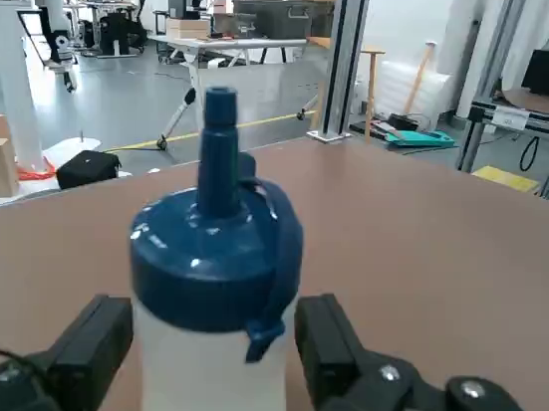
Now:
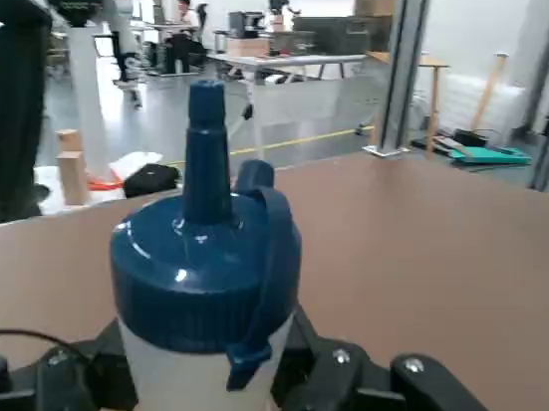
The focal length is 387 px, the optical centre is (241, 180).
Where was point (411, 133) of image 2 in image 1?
[350, 118]
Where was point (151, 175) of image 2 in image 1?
[89, 163]
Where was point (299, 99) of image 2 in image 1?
[242, 83]
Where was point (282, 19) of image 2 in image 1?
[224, 1]
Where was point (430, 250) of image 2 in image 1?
[375, 236]
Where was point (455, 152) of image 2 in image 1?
[390, 136]
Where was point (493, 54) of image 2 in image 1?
[424, 42]
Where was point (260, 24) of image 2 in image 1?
[201, 5]
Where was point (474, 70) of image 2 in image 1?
[407, 57]
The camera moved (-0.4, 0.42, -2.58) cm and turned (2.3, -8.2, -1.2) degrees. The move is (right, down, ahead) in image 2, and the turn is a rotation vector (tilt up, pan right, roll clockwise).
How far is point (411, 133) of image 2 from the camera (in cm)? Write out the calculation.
Same point in image 1: (350, 118)
Lens distortion: small
Corrected for the turn = (350, 118) rotated by (-2.3, 8.2, 1.2) degrees = (413, 134)
Disparity in x = 413 − 411 = 2 px, too small to triangulate
Depth by eye ≈ 320.5 cm
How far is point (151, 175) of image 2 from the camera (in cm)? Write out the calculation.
Same point in image 1: (89, 163)
Lens distortion: small
Corrected for the turn = (89, 163) rotated by (-2.3, 8.2, 1.2) degrees = (150, 177)
Disparity in y = 177 − 175 = 2 px, too small to triangulate
Depth by eye ≈ 189.2 cm
